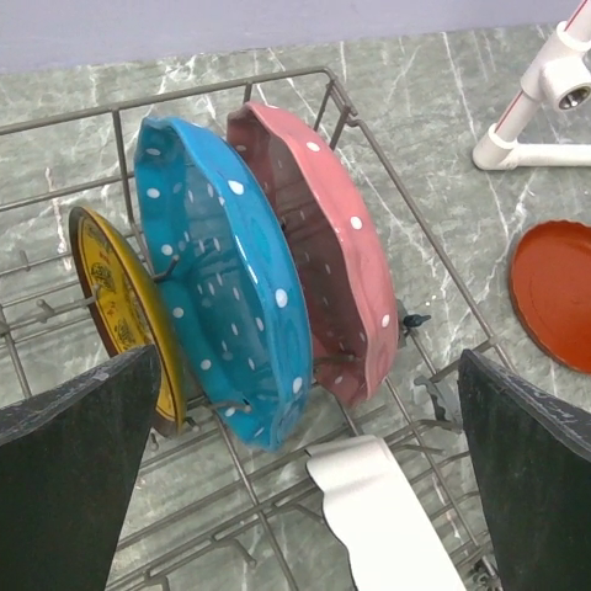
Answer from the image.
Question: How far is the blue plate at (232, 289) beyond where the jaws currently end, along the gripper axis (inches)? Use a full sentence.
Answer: Measured along the approach axis, the fingertips are short of the blue plate at (232, 289) by 4.4 inches.

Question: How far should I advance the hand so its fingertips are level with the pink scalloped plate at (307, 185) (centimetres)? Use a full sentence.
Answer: Only counting the approach direction, the pink scalloped plate at (307, 185) is forward of the fingertip plane by 11.6 centimetres.

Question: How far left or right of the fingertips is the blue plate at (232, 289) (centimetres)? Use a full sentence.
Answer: To be in line with the blue plate at (232, 289), the fingertips should slide 5.0 centimetres left.

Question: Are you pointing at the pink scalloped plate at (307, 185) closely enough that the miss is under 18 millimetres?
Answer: no

